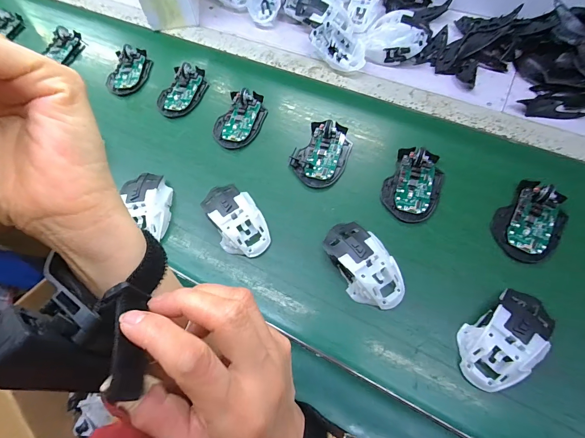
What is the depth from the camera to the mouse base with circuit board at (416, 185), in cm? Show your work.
Edges: (413, 147), (412, 223)
Real span across the view ≈ 10.5 cm
Span in the image = sqrt((413 - 412)^2 + (223 - 147)^2) = 76 px
Focal length ≈ 320 px
Depth = focal length * real span / span in the image = 320 * 10.5 / 76 = 44.2 cm
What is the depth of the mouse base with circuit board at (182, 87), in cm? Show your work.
Edges: (197, 66), (169, 118)
Real span across the view ≈ 10.3 cm
Span in the image = sqrt((197 - 169)^2 + (118 - 66)^2) = 59 px
Depth = focal length * real span / span in the image = 320 * 10.3 / 59 = 55.9 cm
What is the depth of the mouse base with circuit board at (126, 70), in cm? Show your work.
Edges: (137, 47), (121, 96)
Real span across the view ≈ 9.5 cm
Span in the image = sqrt((137 - 121)^2 + (96 - 47)^2) = 52 px
Depth = focal length * real span / span in the image = 320 * 9.5 / 52 = 58.5 cm
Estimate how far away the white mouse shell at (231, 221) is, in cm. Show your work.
Edges: (219, 186), (254, 257)
Real span across the view ≈ 10.6 cm
Span in the image = sqrt((254 - 219)^2 + (257 - 186)^2) = 79 px
Depth = focal length * real span / span in the image = 320 * 10.6 / 79 = 42.9 cm
